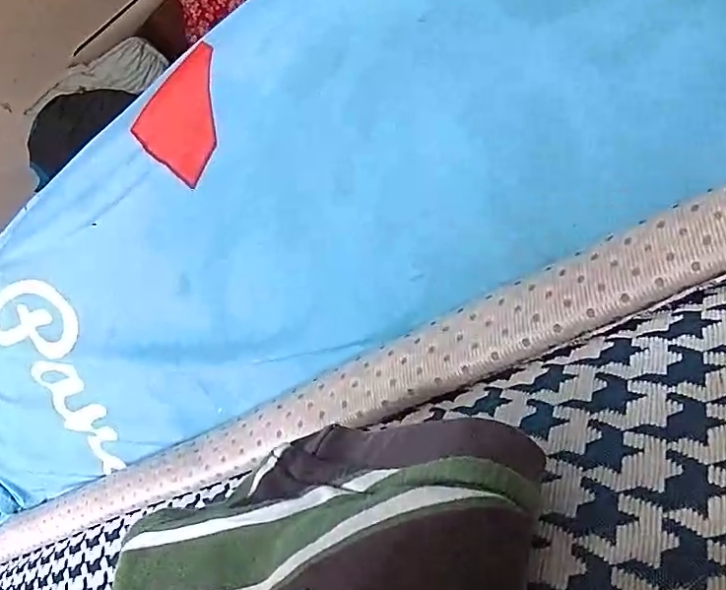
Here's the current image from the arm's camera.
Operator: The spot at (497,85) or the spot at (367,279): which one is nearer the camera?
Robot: spot at (497,85)
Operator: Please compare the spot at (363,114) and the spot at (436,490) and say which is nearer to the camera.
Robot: spot at (436,490)
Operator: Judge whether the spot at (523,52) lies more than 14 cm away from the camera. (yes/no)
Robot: Yes
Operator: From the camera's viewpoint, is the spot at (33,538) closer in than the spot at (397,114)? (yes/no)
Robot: No
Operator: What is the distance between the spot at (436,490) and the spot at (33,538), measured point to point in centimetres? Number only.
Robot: 40.7
